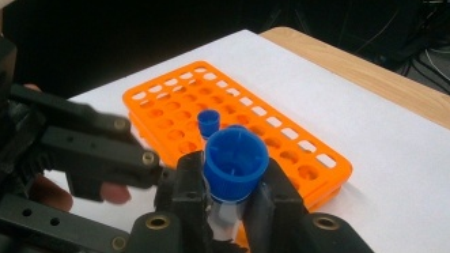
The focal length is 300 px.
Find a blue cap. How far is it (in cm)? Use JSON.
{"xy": [237, 151], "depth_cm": 9.9}
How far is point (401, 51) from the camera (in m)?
1.413
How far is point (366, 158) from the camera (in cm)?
31.9
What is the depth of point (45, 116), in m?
0.130
